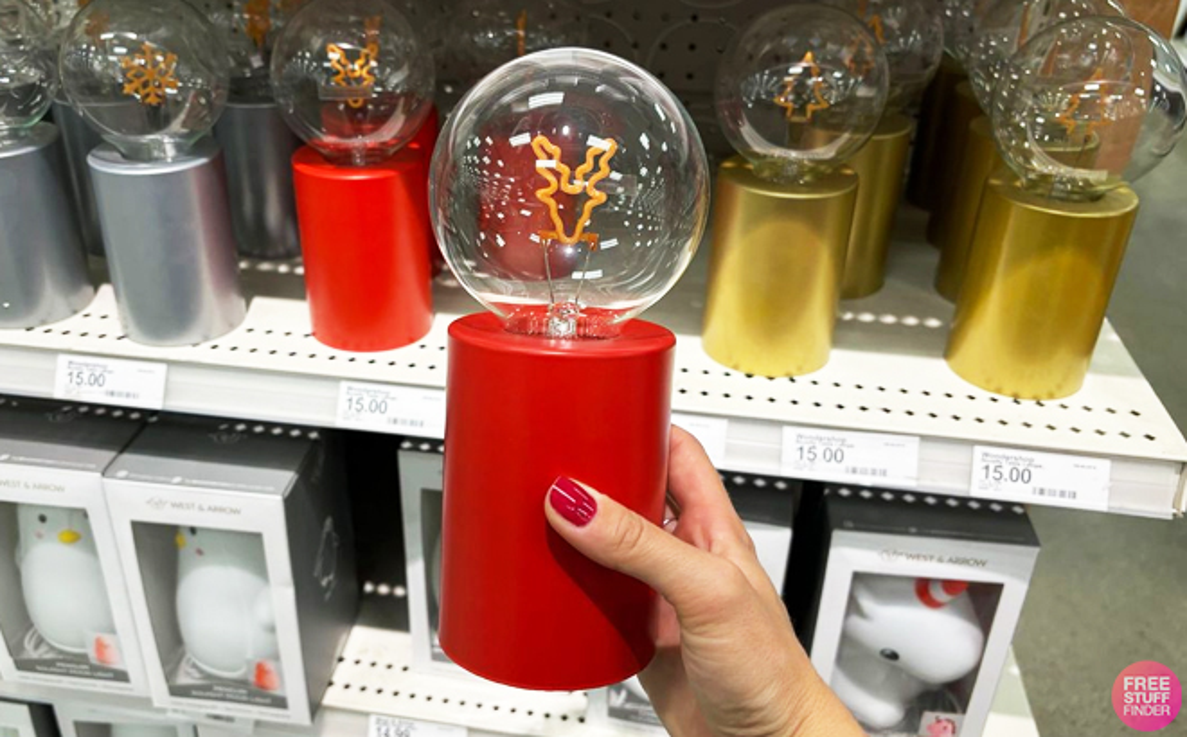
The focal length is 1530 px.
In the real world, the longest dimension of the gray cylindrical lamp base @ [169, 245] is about 10.2 centimetres.
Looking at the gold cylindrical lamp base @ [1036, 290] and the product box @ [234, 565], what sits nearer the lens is the gold cylindrical lamp base.
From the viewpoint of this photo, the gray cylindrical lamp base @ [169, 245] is 83.2 centimetres away.
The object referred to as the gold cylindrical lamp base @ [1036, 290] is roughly 10.6 centimetres long.
